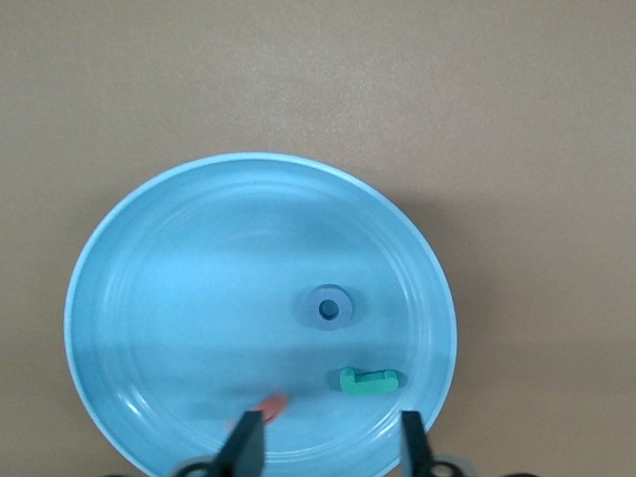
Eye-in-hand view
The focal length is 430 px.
<question>Is the robot's tool lined up with the blue plate near <166, 286>, allowing 4.6 centimetres of error?</question>
<answer>nope</answer>
<question>Would moving the gripper 2.7 centimetres in its pointing direction leave it still before the blue plate near <166, 286>?</question>
<answer>yep</answer>
